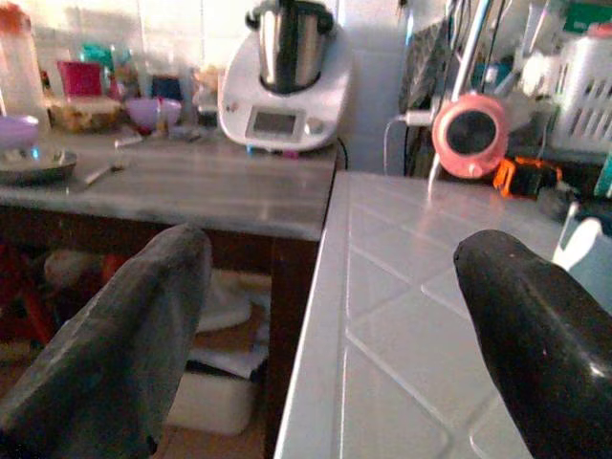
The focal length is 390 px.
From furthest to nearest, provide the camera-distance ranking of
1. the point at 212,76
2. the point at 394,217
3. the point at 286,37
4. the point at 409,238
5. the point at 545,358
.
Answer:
the point at 212,76
the point at 286,37
the point at 394,217
the point at 409,238
the point at 545,358

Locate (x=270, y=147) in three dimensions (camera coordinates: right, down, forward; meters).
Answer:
(-0.075, -0.166, 0.837)

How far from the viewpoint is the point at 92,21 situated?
1094mm

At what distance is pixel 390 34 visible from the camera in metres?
1.00

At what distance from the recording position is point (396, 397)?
0.755 feet

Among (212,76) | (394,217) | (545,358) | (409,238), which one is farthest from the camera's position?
(212,76)

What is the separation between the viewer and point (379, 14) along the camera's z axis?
3.223 feet

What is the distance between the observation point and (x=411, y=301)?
13.18 inches

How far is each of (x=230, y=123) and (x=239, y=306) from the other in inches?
18.21

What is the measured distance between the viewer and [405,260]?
41.3 centimetres

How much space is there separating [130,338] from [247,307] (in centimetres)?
98.0

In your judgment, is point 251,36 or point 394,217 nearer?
point 394,217

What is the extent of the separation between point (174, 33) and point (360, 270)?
100.4 cm

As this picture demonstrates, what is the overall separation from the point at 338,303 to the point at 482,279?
0.798 ft

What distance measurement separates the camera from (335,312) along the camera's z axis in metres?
0.31

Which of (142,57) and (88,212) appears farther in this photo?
(142,57)

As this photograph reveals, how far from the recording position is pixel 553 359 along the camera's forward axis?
6.3 cm

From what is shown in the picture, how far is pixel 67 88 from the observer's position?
998mm

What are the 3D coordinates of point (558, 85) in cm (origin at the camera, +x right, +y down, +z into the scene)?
(48.0, -26.2, 72.8)

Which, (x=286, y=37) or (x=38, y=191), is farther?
(x=286, y=37)

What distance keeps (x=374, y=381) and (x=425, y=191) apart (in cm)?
50.9

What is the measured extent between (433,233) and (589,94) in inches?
18.19

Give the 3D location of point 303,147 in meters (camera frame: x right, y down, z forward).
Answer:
(-0.002, -0.164, 0.827)
